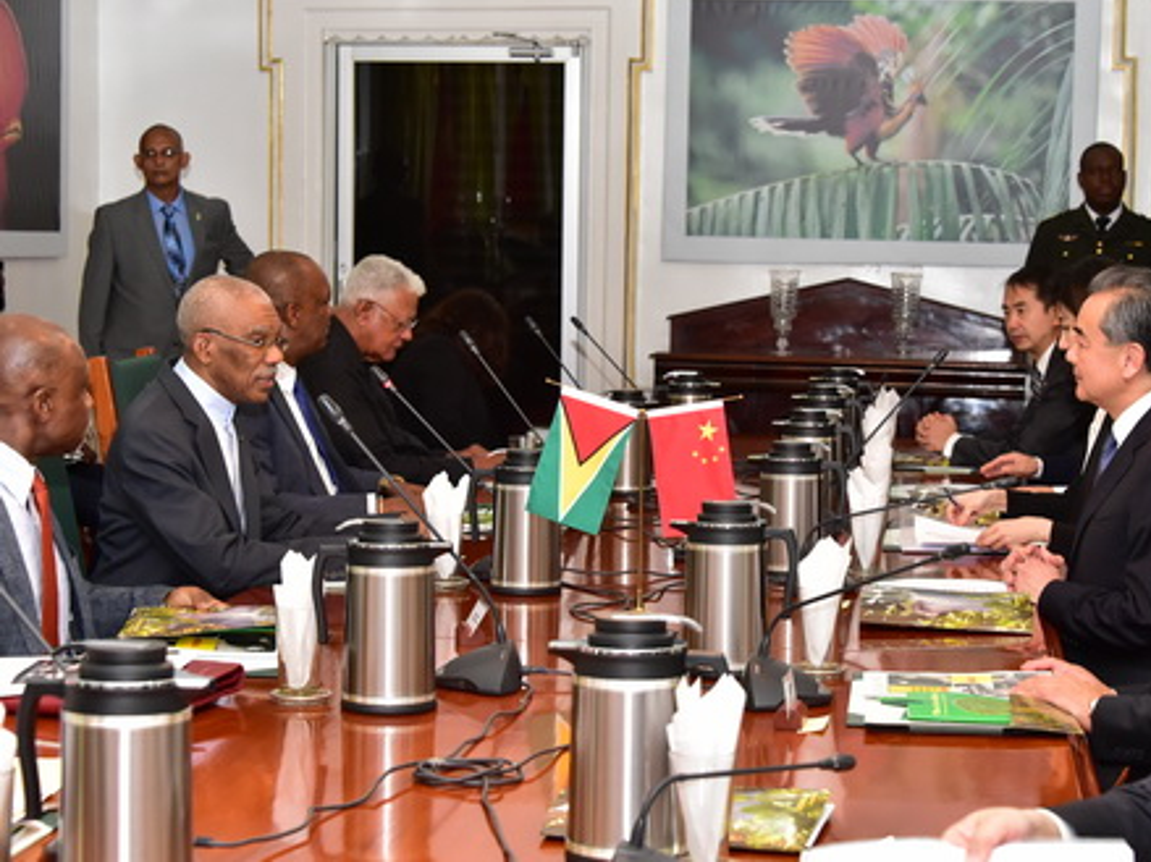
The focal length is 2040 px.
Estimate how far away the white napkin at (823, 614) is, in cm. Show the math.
Edges: (834, 538), (806, 663)
Actual span parallel to the image plane ≈ 17.3 cm
Apparent span = sqrt((834 - 806)^2 + (663 - 538)^2) = 128 px
Depth = focal length * actual span / apparent span = 2040 * 17.3 / 128 = 275.7 cm
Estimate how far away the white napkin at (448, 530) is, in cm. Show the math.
Edges: (463, 476), (447, 580)
Actual span parallel to the image plane ≈ 18.2 cm
Apparent span = sqrt((463 - 447)^2 + (580 - 476)^2) = 105 px
Depth = focal length * actual span / apparent span = 2040 * 18.2 / 105 = 353.6 cm
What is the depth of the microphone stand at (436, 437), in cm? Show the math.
Edges: (376, 365), (480, 535)
Actual span parallel to the image plane ≈ 35.8 cm
Apparent span = sqrt((480 - 376)^2 + (535 - 365)^2) = 199 px
Depth = focal length * actual span / apparent span = 2040 * 35.8 / 199 = 367.0 cm
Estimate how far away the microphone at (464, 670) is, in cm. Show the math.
Edges: (326, 394), (455, 690)
Actual span parallel to the image plane ≈ 41.1 cm
Apparent span = sqrt((455 - 326)^2 + (690 - 394)^2) = 323 px
Depth = focal length * actual span / apparent span = 2040 * 41.1 / 323 = 259.6 cm
